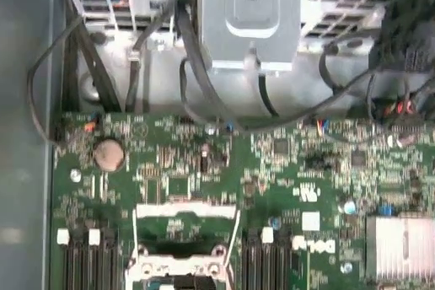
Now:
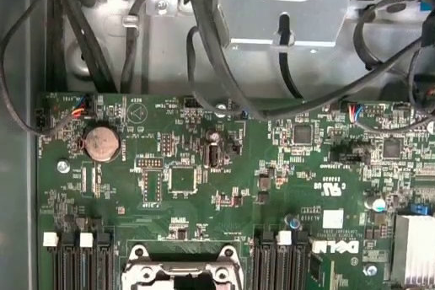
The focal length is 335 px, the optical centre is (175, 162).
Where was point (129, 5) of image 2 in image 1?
[133, 42]
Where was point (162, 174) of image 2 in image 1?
[160, 182]
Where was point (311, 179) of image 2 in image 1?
[290, 186]
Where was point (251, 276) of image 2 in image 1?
[240, 274]
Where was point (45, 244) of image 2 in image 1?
[58, 241]
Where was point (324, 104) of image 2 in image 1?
[297, 120]
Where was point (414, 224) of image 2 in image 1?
[380, 223]
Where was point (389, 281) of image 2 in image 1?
[365, 278]
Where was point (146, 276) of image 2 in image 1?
[146, 272]
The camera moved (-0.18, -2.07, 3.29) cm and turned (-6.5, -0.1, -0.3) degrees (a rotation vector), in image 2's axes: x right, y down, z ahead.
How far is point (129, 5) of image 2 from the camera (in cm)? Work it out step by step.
Same point in image 1: (133, 42)
Lens distortion: small
Corrected for the turn = (133, 42) rotated by (6.5, 0.1, 0.3) degrees = (132, -3)
Shift in y = -3 − 5 = -8 px, too small to triangulate
Estimated depth ≈ 21.6 cm
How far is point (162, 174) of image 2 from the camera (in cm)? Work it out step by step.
Same point in image 1: (160, 182)
Lens distortion: small
Corrected for the turn = (160, 182) rotated by (6.5, 0.1, 0.3) degrees = (161, 144)
Shift in y = 144 − 174 = -30 px
Pixels from centre = 144 − 162 = -18 px
Depth = (focal length × move down − pixels from centre × move ahead) / shift = (335 × (-2.07) − (-18) × 3.29) / (-30) = (-693.45 − (-59.22)) / (-30) = -634.23 / (-30) = 21.1 cm
